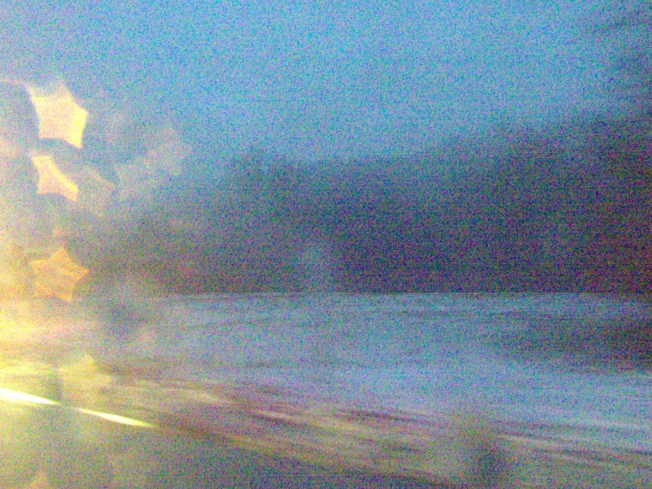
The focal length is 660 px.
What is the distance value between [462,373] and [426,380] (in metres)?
1.57

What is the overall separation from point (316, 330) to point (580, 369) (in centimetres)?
1360

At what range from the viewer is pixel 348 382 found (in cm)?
945

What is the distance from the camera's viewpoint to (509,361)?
1380cm

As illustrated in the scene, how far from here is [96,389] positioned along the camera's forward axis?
1006cm

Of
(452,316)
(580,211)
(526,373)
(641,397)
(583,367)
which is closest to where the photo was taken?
(641,397)

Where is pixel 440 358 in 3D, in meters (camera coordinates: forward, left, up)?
(14.92, -2.64, -2.54)

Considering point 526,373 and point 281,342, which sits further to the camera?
point 281,342

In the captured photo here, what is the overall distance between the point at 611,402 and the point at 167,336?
18.6 m

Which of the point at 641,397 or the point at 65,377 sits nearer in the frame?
the point at 641,397

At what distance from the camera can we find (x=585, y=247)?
43.2 feet

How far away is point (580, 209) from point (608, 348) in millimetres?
3791

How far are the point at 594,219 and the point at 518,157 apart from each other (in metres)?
12.4

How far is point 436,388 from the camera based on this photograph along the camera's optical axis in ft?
27.7

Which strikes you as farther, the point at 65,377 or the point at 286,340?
the point at 286,340

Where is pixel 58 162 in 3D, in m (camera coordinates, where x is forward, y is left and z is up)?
(3.04, 1.18, 0.35)

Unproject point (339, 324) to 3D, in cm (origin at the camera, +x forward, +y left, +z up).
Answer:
(2723, -60, -324)

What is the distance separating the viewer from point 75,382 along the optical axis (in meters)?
10.9

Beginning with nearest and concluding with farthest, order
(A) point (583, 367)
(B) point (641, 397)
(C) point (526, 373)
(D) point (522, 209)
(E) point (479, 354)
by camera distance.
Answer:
(B) point (641, 397)
(C) point (526, 373)
(A) point (583, 367)
(E) point (479, 354)
(D) point (522, 209)

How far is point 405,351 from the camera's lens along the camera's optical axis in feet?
55.4

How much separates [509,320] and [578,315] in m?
4.29

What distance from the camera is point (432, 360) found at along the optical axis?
1485 cm

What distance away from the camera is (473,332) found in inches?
855
